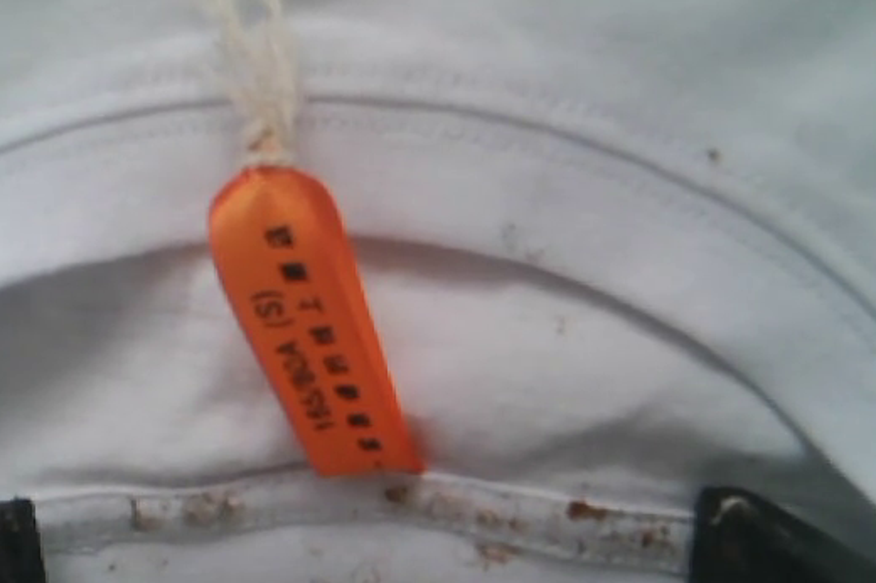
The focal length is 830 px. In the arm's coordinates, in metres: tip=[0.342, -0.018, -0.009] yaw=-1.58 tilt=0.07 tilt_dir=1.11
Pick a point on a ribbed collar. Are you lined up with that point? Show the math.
Ribbed collar: pixel (378, 548)
Where the gripper would land: (371, 523)
Offset right in the image ≈ 0.001 m
Offset up in the image ≈ -0.005 m
Image right, in the arm's axes = (cos(yaw), sin(yaw)) = (cos(-1.58), sin(-1.58)) = (-0.009, -1.000)
Image up, in the arm's axes = (-sin(yaw), cos(yaw)) = (1.000, -0.009)
Move = offset right × image right + offset up × image up = 0.001 × (-0.009, -1.000) + (-0.005) × (1.000, -0.009) = (-0.005, -0.001) m
New position = tip + move = (0.342, -0.018) + (-0.005, -0.001) = (0.337, -0.019) m
Distance to move = √((-0.005)² + (-0.001)²) = 0.005 m
Lined up (within 0.02 m)? 0.005 < 0.02, so yes
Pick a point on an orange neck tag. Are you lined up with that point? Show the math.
Orange neck tag: pixel (312, 327)
Where the gripper would land: (371, 523)
Offset right in the image ≈ -0.007 m
Offset up in the image ≈ 0.036 m
Image right, in the arm's axes = (cos(yaw), sin(yaw)) = (cos(-1.58), sin(-1.58)) = (-0.009, -1.000)
Image up, in the arm's axes = (-sin(yaw), cos(yaw)) = (1.000, -0.009)
Move = offset right × image right + offset up × image up = -0.007 × (-0.009, -1.000) + 0.036 × (1.000, -0.009) = (0.036, 0.007) m
New position = tip + move = (0.342, -0.018) + (0.036, 0.007) = (0.378, -0.011) m
Distance to move = √(0.036² + 0.007²) = 0.037 m
Lined up (within 0.02 m)? 0.037 ≥ 0.02, so no
